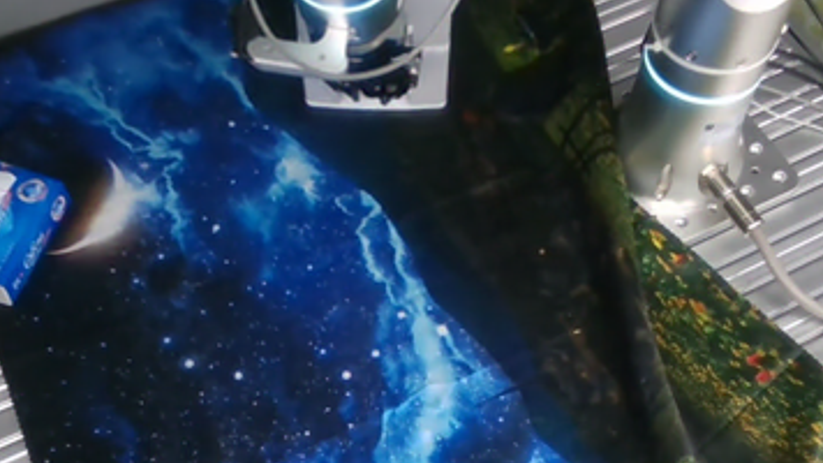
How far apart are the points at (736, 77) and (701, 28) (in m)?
0.07
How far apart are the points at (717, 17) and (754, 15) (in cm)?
3.3
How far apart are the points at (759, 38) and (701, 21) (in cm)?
6.0
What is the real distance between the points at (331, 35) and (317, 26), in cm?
1.5
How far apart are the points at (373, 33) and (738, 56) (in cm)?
35.5
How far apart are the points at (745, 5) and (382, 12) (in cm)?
33.1
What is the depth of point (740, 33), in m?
0.99
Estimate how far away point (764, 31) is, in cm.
100.1
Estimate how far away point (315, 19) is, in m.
0.91
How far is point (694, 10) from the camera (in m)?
0.99
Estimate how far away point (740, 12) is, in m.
0.97
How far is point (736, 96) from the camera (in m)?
1.08
